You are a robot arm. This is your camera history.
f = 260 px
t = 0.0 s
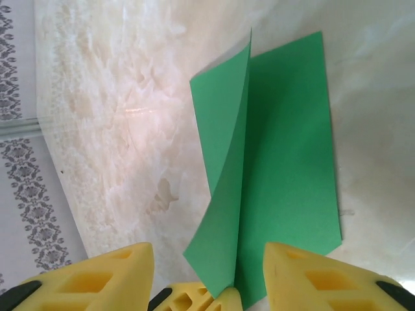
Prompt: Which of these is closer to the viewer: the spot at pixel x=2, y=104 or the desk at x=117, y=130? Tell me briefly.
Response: The desk at x=117, y=130 is closer to the camera.

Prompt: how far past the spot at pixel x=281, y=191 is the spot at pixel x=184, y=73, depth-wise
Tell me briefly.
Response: Around 4.1 cm deeper.

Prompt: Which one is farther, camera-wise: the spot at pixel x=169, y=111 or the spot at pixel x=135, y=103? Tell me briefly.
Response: The more distant is the spot at pixel x=135, y=103.

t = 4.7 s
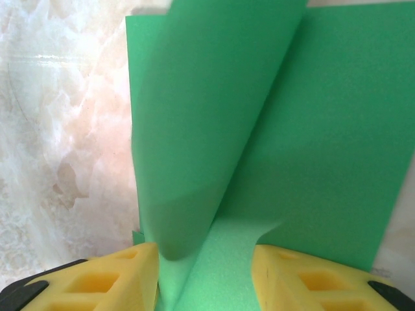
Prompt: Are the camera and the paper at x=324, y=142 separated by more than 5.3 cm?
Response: yes

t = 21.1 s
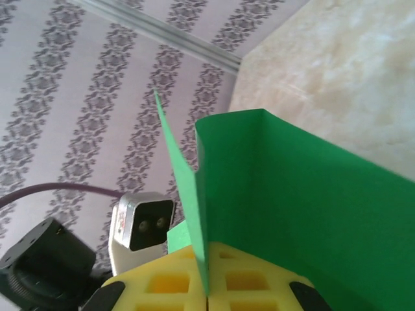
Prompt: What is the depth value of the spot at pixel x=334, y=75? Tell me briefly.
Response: Maybe 36.8 cm.

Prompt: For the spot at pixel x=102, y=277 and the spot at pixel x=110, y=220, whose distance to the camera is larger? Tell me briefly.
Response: That would be the spot at pixel x=110, y=220.

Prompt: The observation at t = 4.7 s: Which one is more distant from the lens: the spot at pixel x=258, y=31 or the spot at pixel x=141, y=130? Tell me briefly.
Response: The spot at pixel x=141, y=130, by depth.

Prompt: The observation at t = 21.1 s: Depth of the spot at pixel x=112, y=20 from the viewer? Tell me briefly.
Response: 67.3 cm.

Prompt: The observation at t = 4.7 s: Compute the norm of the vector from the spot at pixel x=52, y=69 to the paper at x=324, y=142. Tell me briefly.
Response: Estimated: 14.1 cm.

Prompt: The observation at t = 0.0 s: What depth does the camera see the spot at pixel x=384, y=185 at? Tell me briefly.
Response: The spot at pixel x=384, y=185 sits about 10.3 cm away.

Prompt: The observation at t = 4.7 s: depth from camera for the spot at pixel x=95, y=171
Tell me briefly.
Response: I'd estimate 14.0 cm.

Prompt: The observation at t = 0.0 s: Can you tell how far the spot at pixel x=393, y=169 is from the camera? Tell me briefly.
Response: 9.9 cm or so.

